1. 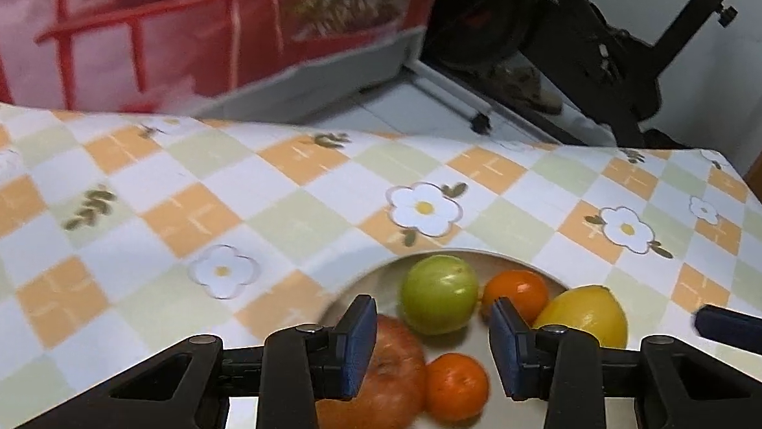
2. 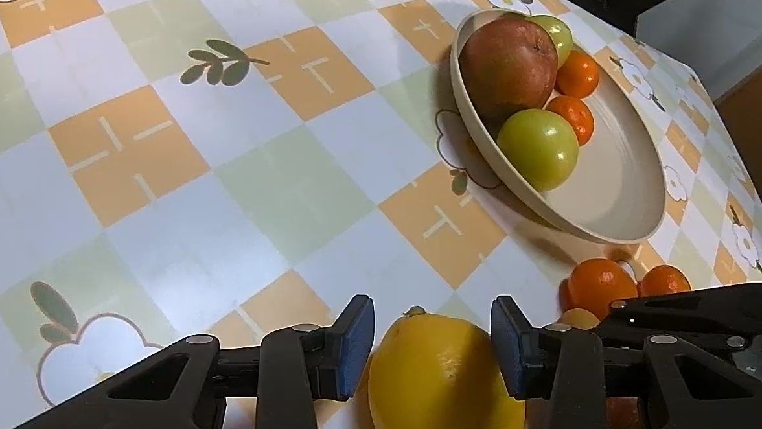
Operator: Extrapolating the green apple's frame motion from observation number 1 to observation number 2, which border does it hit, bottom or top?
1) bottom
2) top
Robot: 2
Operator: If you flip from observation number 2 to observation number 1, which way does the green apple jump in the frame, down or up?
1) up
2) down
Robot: 2
